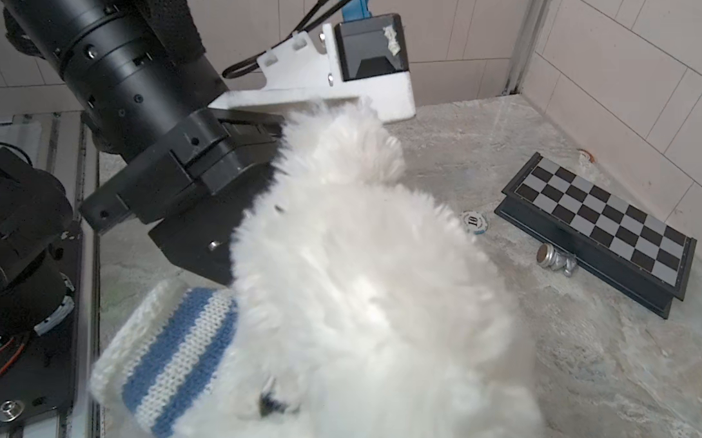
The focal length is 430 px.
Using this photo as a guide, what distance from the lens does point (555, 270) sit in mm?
524

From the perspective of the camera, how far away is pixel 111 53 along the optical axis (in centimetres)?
20.1

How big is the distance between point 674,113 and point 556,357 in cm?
40.4

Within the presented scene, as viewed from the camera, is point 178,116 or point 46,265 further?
point 46,265

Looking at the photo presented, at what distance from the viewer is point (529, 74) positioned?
82.9 centimetres

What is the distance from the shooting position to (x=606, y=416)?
40.6cm

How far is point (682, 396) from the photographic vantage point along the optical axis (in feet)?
1.377

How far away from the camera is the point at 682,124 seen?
1.828 ft

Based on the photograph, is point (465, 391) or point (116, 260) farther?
point (116, 260)

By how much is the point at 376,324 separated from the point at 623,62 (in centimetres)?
75.0

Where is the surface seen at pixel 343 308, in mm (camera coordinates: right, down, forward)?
(-1, 14, 75)

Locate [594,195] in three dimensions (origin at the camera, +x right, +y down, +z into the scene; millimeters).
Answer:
(347, -29, 568)

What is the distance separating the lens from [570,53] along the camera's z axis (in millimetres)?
724

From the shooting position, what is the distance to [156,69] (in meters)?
0.204

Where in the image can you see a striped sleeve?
(177, 359)

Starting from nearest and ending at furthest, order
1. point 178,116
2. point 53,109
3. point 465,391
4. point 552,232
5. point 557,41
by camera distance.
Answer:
1. point 465,391
2. point 178,116
3. point 552,232
4. point 53,109
5. point 557,41

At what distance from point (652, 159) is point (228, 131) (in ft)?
2.227

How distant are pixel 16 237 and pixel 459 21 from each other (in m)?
0.672
